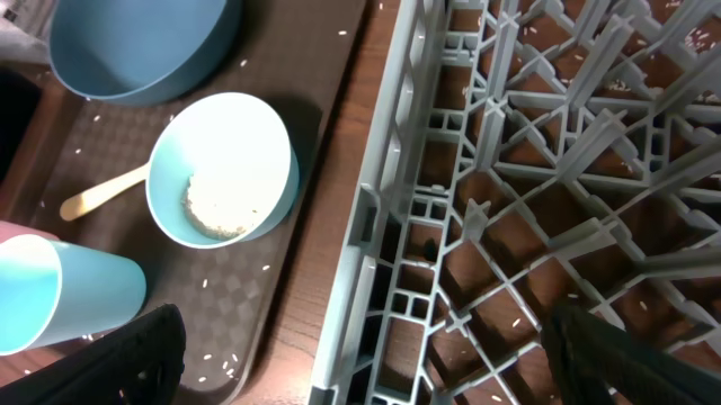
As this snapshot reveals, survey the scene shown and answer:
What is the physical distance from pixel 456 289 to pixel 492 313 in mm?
27

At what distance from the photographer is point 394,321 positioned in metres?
0.26

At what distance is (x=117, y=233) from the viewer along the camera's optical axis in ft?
1.09

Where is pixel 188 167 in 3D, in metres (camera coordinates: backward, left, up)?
(-0.308, 0.142, 0.029)

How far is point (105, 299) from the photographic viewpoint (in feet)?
0.88

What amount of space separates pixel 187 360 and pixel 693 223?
361mm

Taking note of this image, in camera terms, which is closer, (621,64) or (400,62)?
(400,62)

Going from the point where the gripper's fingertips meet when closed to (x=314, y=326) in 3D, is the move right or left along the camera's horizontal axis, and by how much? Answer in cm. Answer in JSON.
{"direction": "left", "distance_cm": 3.1}

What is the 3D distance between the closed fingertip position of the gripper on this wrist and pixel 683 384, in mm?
64

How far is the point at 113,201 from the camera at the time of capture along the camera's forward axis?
0.34 metres

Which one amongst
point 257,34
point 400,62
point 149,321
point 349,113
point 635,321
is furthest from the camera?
point 257,34

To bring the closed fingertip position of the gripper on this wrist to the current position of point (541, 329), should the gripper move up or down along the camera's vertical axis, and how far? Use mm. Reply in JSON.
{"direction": "down", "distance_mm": 44}

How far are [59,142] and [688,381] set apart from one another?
0.49 meters

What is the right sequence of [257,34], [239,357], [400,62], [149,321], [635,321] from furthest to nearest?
[257,34] → [239,357] → [635,321] → [400,62] → [149,321]

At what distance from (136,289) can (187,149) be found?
12.4 centimetres

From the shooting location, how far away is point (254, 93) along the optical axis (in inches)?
13.12

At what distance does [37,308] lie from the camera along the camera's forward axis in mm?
279

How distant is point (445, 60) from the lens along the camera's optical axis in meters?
0.28

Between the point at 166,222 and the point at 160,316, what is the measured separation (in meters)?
0.21

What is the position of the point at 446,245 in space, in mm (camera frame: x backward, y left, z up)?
(-254, -62, -31)

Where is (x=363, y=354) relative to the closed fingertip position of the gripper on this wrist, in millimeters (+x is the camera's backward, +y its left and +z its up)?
(-137, -4, -63)

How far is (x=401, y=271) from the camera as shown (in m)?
0.26

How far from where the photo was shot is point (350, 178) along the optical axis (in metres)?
0.29

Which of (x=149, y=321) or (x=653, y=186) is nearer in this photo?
(x=149, y=321)

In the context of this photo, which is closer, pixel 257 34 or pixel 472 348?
pixel 472 348

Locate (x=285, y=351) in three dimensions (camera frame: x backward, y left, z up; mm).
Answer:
(-271, 53, -112)

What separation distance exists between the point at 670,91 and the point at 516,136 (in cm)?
9.2
